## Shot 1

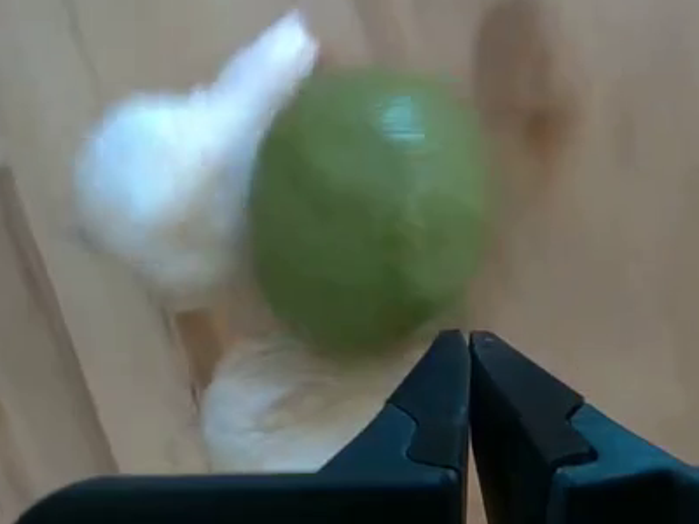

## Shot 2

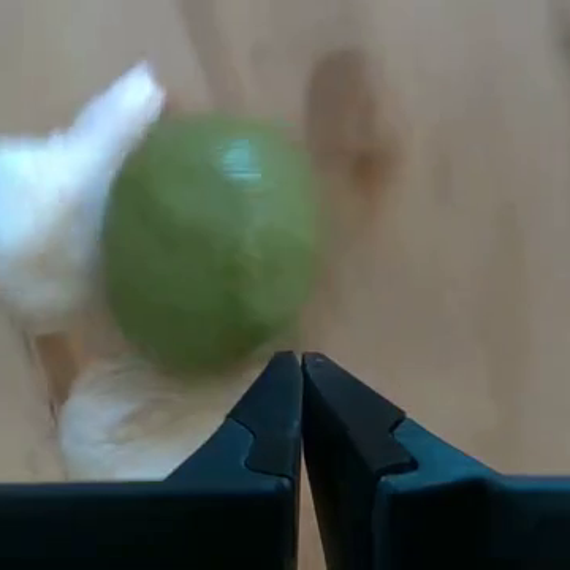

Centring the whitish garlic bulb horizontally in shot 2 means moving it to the right.
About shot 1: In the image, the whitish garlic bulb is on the left.
